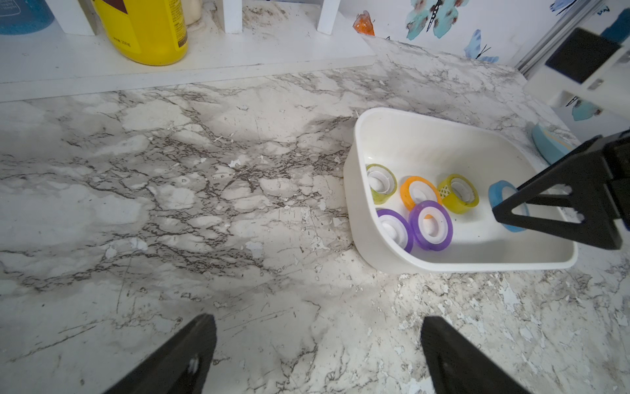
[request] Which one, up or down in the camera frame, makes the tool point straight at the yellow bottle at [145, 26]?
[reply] Up.
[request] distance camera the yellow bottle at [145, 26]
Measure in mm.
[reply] Approx. 203 mm.
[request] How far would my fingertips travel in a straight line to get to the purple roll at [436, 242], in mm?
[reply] Approx. 200 mm.
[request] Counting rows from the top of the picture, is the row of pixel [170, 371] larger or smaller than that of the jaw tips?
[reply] Larger.
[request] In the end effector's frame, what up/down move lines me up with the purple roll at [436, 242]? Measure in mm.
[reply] Down: 62 mm.
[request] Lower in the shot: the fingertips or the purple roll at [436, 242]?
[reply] The fingertips.
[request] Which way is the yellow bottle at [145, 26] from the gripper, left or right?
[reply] Left.
